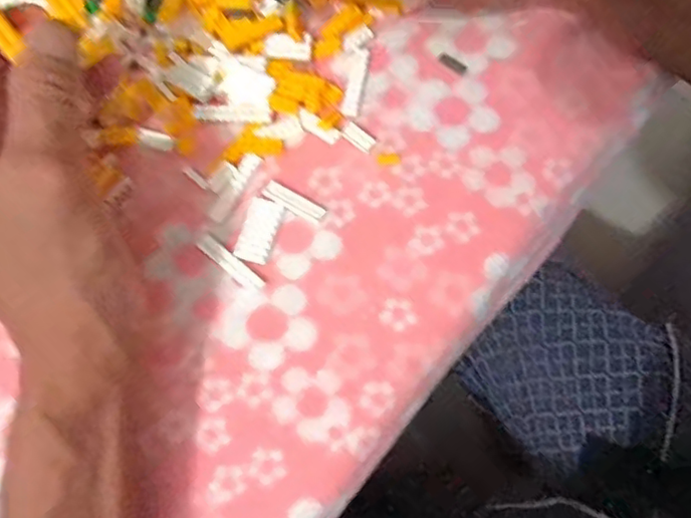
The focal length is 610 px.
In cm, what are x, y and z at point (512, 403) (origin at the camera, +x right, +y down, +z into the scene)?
(14.8, 12.7, 54.1)

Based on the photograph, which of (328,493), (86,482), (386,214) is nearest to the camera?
(86,482)

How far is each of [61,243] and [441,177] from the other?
18.1cm

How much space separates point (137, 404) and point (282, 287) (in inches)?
3.37

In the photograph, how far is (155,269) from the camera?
30.1 cm

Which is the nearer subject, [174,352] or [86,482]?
[86,482]

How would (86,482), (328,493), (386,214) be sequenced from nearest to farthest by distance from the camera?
(86,482) < (328,493) < (386,214)

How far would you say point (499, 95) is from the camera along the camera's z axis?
321 millimetres

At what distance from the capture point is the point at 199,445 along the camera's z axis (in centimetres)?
27.8

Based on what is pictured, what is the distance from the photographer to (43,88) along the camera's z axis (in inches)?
8.56

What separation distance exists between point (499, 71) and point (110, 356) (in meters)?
0.24

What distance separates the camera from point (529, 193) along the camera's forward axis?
12.18 inches

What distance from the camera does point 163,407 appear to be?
0.934 feet

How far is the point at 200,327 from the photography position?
0.29m

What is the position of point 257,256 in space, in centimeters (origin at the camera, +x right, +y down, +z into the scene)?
(-4.3, -0.1, 29.9)

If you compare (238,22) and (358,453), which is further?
(238,22)

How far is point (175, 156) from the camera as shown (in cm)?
31.6

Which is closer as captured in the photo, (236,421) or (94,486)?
(94,486)

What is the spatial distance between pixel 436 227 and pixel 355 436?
107 mm

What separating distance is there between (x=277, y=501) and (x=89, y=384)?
0.10m

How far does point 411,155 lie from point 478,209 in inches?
1.75

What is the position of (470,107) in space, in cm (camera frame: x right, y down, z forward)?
(6.5, -7.9, 32.0)

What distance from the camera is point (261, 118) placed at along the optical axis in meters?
0.32
